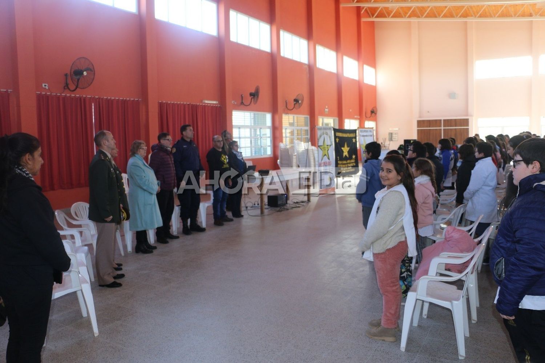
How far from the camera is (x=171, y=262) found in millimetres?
4840

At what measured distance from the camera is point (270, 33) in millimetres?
13453

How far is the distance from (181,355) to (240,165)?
4.93m

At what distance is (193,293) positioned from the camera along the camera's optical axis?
3852 mm

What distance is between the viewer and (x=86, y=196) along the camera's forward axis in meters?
7.73

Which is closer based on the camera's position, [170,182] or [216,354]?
[216,354]

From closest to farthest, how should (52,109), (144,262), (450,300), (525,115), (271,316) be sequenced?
(450,300) < (271,316) < (144,262) < (52,109) < (525,115)

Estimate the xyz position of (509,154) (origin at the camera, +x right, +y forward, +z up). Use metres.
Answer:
(2.22, 3.96, 0.25)

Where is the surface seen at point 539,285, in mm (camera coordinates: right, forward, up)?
(1062, 1685, -412)

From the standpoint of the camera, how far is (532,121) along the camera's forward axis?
60.8 ft

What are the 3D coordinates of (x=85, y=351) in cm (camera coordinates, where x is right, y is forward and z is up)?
(-124, 281, -112)

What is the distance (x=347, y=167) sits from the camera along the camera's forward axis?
8.61 metres

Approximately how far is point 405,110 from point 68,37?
16867 millimetres

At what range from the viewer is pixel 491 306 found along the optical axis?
3381 millimetres

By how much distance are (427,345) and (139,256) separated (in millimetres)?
3549

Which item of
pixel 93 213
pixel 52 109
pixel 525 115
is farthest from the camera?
pixel 525 115

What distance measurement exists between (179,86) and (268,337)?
7.96 m

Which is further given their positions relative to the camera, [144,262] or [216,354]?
[144,262]

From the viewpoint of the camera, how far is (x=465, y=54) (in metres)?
19.7

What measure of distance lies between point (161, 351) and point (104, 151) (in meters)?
2.02

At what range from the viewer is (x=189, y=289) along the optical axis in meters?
3.95

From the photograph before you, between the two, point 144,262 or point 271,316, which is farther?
point 144,262

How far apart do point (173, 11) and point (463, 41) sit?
49.7 feet
